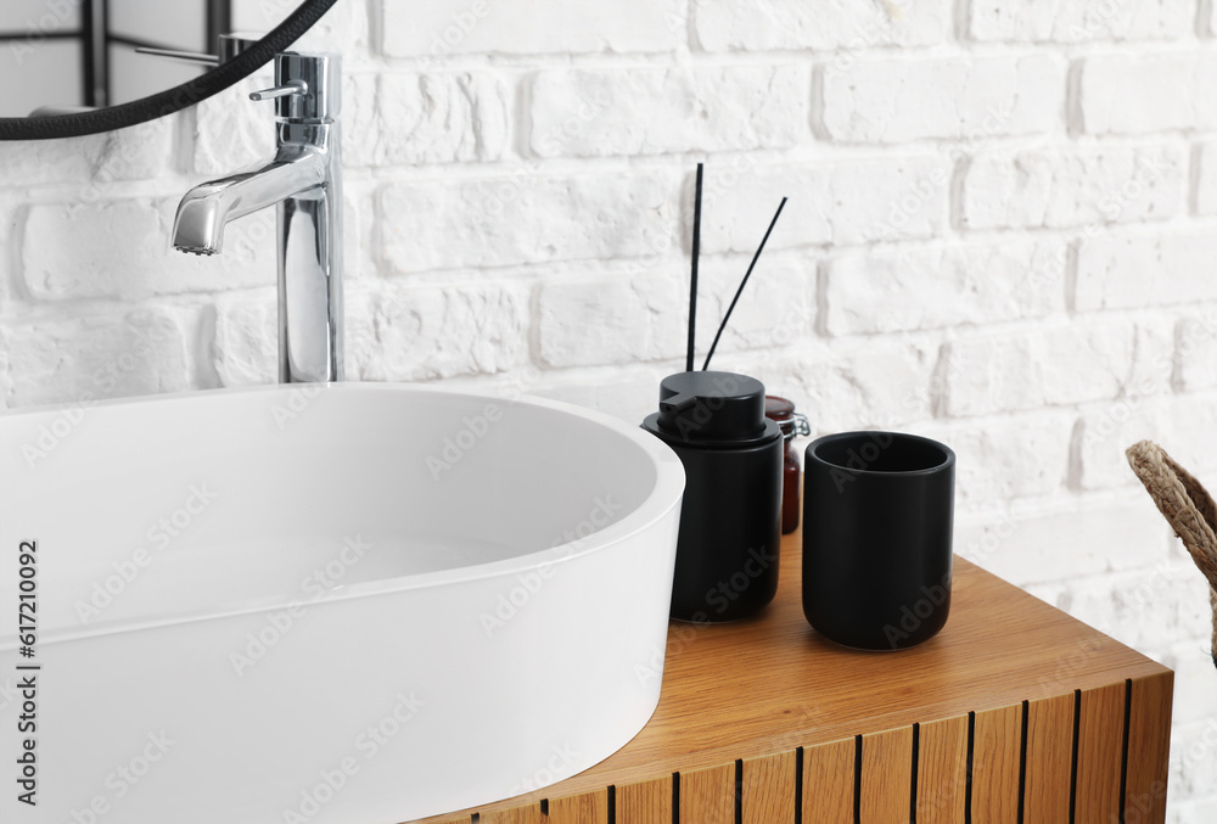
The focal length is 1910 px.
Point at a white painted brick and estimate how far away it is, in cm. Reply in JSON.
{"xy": [530, 220], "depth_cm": 123.4}
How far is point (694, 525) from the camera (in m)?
1.05
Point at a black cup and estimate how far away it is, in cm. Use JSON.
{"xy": [876, 537], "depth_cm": 101.4}
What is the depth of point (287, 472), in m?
1.11
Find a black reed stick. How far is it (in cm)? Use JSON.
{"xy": [695, 268], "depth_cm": 120.7}
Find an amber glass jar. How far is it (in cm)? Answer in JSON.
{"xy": [790, 457], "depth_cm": 119.0}
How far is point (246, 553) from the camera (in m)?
1.09
